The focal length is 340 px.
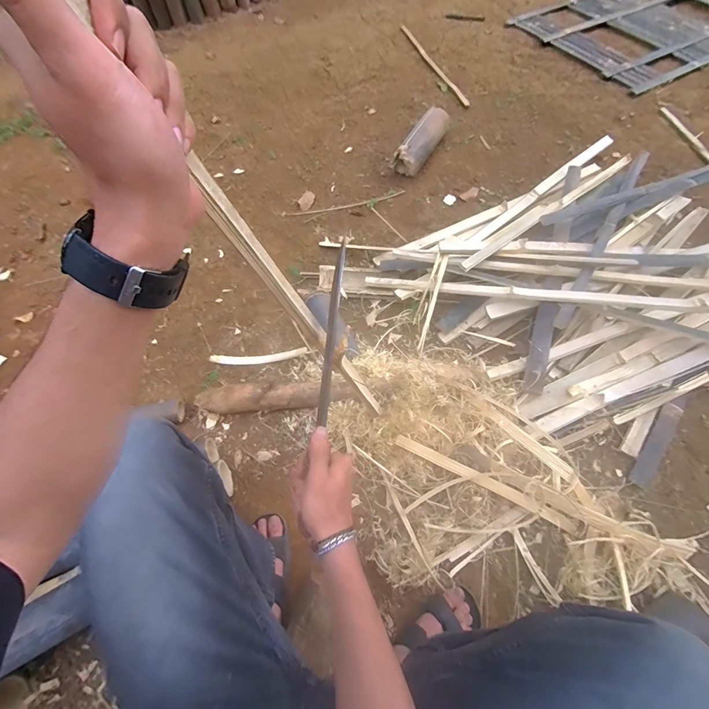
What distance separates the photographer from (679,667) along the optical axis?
0.303m

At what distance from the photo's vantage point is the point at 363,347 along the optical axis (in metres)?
0.953

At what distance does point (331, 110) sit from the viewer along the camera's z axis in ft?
4.867

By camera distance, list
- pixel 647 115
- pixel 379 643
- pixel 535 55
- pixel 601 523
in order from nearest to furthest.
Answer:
pixel 379 643 → pixel 601 523 → pixel 647 115 → pixel 535 55

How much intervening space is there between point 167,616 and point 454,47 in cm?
236.4

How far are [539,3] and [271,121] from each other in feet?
5.540

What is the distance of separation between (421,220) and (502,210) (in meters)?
0.265

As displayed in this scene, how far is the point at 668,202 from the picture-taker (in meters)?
1.079

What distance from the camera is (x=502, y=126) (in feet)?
4.673

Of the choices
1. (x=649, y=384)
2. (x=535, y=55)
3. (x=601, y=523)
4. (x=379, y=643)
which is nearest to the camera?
(x=379, y=643)

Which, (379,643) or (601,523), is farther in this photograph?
(601,523)

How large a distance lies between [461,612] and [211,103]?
76.99 inches

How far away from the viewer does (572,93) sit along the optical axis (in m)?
1.520

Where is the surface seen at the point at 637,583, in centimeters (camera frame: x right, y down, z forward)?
(52.0, 42.2, 63.2)

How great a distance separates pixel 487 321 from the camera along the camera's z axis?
962mm

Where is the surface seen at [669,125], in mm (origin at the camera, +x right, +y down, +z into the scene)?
(1293, -942, 1410)

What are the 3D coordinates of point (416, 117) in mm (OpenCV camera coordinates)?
(257, -989, 1434)

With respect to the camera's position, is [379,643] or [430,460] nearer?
[379,643]

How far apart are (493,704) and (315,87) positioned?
7.343 ft

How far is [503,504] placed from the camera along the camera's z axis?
724mm

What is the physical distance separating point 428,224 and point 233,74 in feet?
4.577

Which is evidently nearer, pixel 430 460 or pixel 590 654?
pixel 590 654

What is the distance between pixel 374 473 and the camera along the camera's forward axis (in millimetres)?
786
